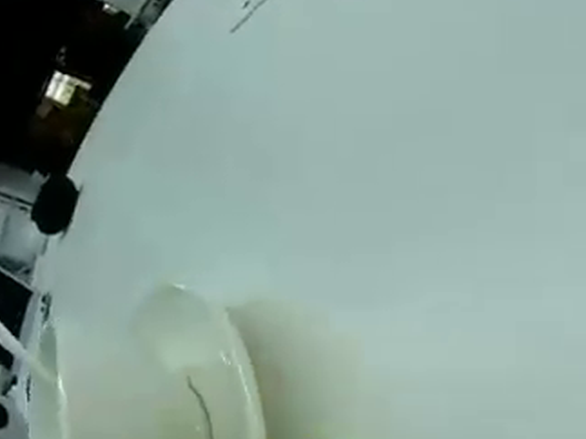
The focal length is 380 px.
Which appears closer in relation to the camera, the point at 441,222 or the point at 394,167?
the point at 441,222

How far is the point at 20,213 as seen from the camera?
6.957 feet

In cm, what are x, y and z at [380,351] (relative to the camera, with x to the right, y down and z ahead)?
(2.8, 4.0, 11.3)

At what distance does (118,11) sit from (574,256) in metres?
5.837

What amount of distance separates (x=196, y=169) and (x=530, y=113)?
22.1 centimetres

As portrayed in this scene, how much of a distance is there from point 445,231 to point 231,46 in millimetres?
279

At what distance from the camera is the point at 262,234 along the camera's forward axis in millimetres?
181

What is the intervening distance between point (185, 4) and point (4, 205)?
7.347 feet

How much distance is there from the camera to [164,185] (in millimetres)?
310

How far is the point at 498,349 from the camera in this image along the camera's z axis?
0.086m

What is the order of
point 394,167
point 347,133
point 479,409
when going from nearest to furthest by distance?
point 479,409, point 394,167, point 347,133

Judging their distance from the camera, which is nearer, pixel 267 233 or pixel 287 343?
pixel 287 343

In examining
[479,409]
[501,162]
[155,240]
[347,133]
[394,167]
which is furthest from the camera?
[155,240]

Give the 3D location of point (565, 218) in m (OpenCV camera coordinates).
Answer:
(0.074, -0.003, 0.085)

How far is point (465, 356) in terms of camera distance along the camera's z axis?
0.092 metres

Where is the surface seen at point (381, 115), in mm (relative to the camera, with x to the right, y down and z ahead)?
(37, -43, 151)

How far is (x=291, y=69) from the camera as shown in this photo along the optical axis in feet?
0.723

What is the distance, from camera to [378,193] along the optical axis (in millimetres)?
138

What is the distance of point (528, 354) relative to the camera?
0.261 ft

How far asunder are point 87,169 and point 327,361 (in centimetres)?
79.9

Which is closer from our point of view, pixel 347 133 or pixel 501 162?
pixel 501 162

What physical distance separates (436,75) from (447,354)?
4.02 inches

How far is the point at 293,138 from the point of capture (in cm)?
19.1
